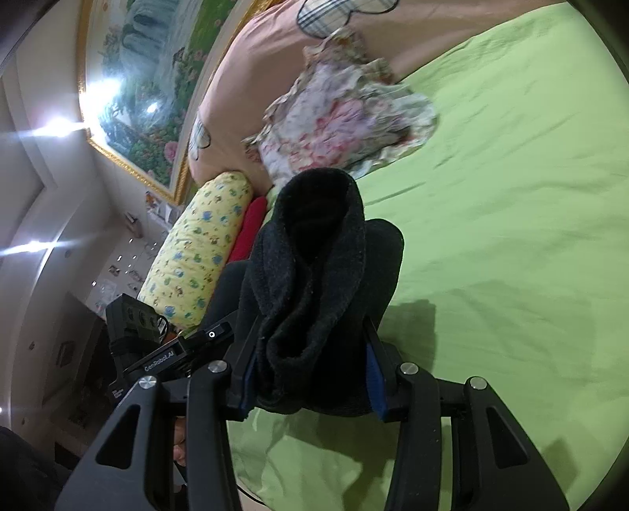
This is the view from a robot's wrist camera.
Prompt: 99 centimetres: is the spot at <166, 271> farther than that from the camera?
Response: no

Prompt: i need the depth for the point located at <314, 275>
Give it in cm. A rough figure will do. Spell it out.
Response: ten centimetres

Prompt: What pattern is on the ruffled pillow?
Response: A floral pattern

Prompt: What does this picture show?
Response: A black gripper holds a folded piece of dark fabric over a bed, with pillows and a framed picture in the background.

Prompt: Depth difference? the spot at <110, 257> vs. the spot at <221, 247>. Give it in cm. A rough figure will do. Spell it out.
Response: one hundred sixty-two centimetres

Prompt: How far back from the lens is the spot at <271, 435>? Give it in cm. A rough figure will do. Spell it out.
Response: twenty-five centimetres

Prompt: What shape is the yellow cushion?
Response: A long, rounded cylinder

